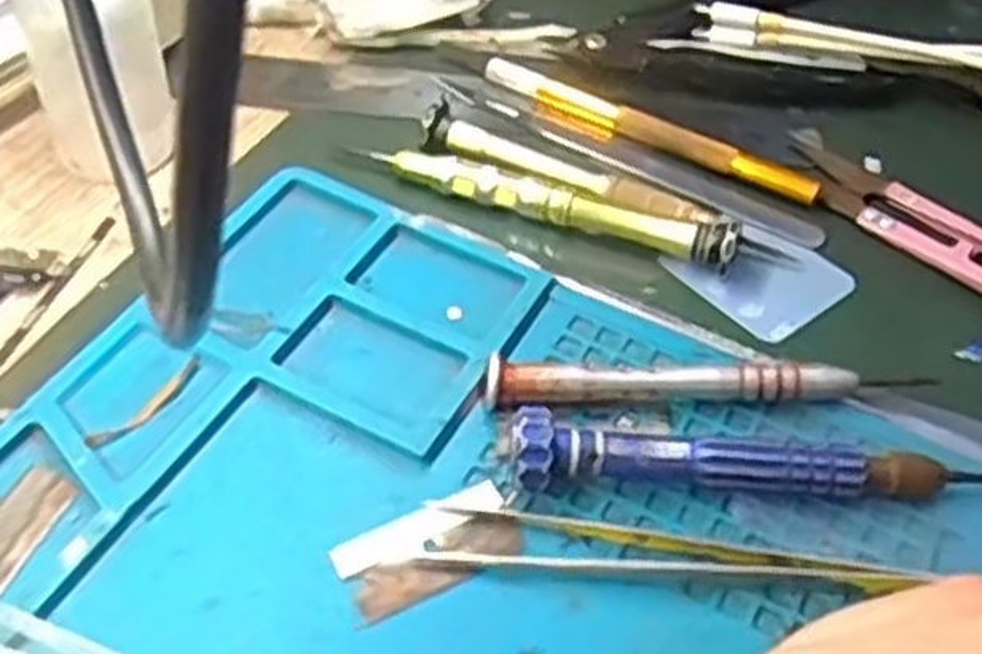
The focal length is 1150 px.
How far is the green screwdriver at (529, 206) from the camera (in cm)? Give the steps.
Edge pixels: (363, 156), (737, 252)
Real size across the line of sight ≈ 11.2 cm
Size in the image = √((737 − 363)² + (252 − 156)²) = 386 px
Depth = focal length × real size / size in the image = 1150 × 11.2 / 386 = 33.4 cm
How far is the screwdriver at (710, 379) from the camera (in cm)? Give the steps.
Edge pixels: (484, 379), (939, 382)
Real size across the line of sight ≈ 11.4 cm
Size in the image = √((939 − 484)² + (382 − 379)²) = 455 px
Depth = focal length × real size / size in the image = 1150 × 11.4 / 455 = 28.8 cm
